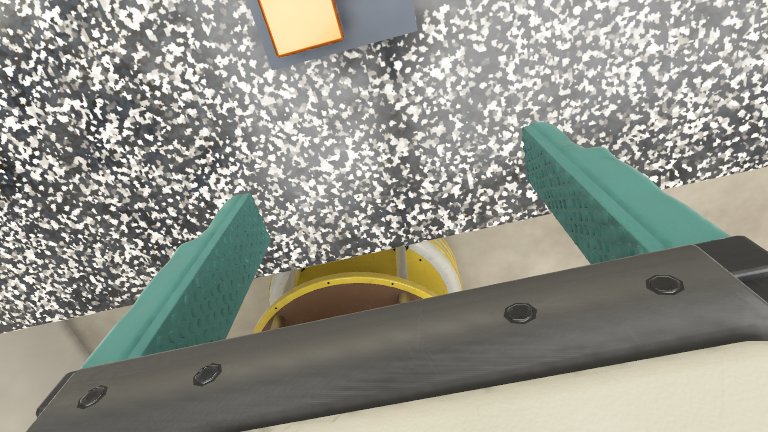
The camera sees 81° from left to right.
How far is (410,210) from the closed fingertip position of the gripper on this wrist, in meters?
0.249

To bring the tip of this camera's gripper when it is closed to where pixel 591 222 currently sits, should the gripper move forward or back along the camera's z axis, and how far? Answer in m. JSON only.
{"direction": "back", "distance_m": 0.066}

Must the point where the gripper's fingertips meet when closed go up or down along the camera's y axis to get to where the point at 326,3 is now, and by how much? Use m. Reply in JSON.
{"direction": "up", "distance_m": 0.136}

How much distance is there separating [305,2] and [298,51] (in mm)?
33

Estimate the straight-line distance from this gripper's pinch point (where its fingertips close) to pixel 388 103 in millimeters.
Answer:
219

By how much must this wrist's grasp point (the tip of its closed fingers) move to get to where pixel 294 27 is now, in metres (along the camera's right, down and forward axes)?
(-0.066, -0.123, 0.136)

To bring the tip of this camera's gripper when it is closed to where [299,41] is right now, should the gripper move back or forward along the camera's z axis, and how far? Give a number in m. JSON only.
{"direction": "forward", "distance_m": 0.141}

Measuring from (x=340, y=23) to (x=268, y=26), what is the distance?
2.02 inches

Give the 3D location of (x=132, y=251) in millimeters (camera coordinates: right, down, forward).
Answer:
(-254, 36, 455)

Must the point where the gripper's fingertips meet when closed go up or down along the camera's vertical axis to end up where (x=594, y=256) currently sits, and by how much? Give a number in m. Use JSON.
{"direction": "down", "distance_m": 0.023}

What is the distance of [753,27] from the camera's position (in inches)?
14.14

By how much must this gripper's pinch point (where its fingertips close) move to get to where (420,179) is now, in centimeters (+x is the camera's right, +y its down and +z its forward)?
(3.2, -2.2, 23.3)

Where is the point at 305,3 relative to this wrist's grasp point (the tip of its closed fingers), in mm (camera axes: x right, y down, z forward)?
(-57, -136, 129)

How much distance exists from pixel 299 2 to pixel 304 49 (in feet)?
0.102

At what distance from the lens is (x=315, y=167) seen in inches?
16.29

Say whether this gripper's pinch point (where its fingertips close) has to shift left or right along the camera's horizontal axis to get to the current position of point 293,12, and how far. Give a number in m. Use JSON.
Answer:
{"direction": "left", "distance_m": 0.066}

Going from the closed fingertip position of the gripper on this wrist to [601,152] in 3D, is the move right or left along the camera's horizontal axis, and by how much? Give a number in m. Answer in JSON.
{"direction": "right", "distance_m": 0.063}

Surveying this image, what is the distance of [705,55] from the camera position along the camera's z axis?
0.369 m

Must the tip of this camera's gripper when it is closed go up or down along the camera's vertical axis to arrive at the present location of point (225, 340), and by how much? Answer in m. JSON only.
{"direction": "down", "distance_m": 0.034}

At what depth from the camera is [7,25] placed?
1.184 ft
